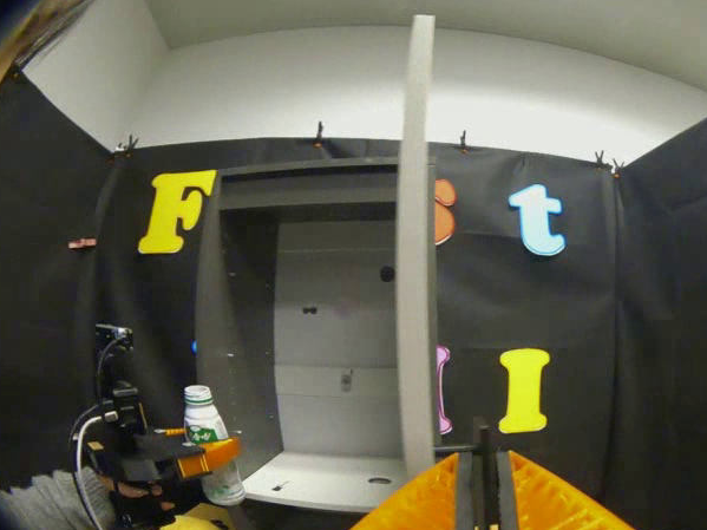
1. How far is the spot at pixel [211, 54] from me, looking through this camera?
169.9 centimeters.
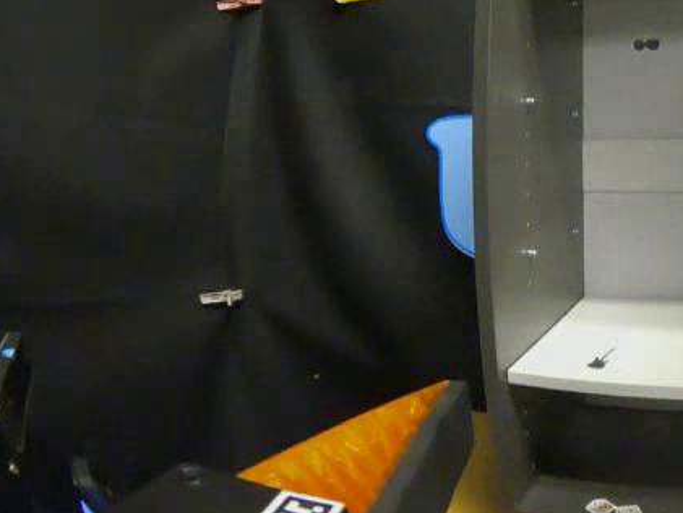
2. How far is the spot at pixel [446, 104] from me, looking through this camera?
84.5 centimeters.
